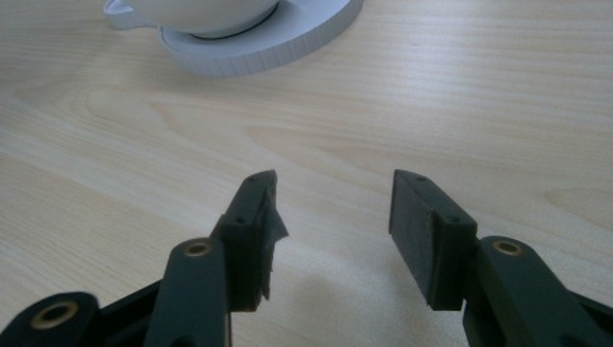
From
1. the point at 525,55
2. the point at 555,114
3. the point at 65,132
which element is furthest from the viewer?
the point at 65,132

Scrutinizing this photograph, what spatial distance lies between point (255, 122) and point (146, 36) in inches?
6.78

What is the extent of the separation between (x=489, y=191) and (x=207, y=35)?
7.66 inches

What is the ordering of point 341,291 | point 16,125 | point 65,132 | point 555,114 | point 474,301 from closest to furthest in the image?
point 474,301 < point 341,291 < point 555,114 < point 65,132 < point 16,125

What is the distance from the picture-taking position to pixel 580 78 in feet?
0.492

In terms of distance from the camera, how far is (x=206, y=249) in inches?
2.58

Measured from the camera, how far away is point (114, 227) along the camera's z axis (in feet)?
0.519

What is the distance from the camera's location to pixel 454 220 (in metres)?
0.070

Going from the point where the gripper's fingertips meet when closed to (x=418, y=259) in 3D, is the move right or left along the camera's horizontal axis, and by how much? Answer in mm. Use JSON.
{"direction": "right", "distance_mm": 20}

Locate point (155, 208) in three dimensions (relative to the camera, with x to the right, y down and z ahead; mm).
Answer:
(-77, 18, 159)

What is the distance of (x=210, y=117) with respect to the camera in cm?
19.2

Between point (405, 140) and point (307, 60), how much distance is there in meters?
0.093

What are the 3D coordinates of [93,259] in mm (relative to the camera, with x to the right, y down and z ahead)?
(-102, 41, 149)

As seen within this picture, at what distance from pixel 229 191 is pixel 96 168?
0.095 m

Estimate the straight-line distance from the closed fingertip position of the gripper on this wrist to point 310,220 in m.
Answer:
0.029

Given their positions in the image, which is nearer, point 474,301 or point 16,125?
point 474,301

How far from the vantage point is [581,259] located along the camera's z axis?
0.106 meters

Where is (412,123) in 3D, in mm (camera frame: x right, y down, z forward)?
(53, -25, 156)

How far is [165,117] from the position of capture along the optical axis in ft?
0.661

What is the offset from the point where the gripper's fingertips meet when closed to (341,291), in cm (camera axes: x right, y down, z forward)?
(0.5, 3.7, 0.4)

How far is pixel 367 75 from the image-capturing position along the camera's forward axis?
0.184 meters

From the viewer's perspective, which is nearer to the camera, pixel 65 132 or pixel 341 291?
pixel 341 291

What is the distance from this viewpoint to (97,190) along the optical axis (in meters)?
0.177

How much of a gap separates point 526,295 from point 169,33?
0.261 m

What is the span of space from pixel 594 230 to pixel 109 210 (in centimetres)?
21.4

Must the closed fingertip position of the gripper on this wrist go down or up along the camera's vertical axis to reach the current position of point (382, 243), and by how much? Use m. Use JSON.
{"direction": "down", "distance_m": 0.021}

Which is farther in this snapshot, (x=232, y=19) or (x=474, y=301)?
(x=232, y=19)
